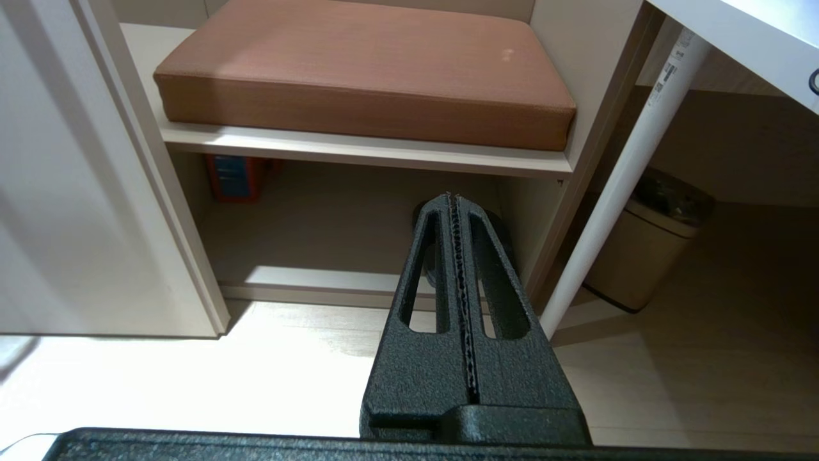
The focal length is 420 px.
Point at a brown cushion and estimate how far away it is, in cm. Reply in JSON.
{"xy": [325, 66], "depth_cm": 68.2}
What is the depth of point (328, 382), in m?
0.832
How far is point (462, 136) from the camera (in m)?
0.702
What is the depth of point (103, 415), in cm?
74.5
